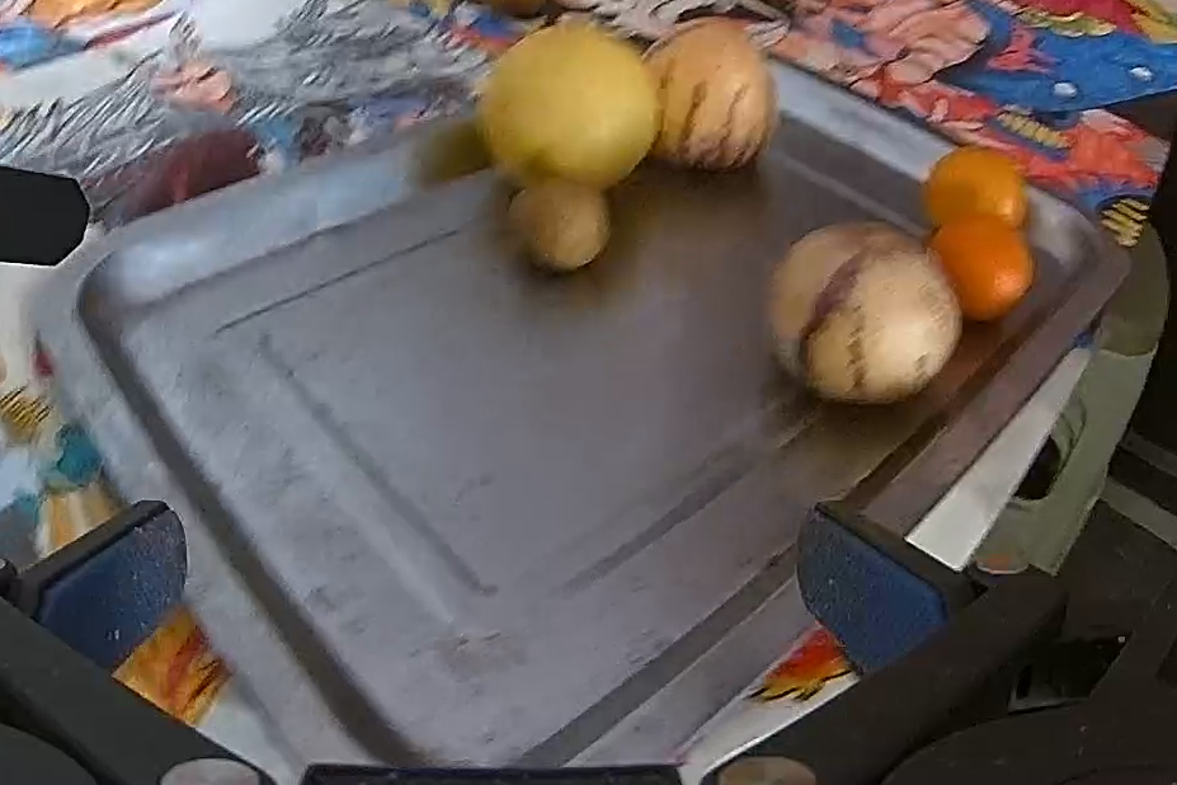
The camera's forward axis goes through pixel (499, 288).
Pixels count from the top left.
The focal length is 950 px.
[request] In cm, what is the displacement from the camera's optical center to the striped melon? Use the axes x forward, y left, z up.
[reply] [30.4, -7.3, 6.0]
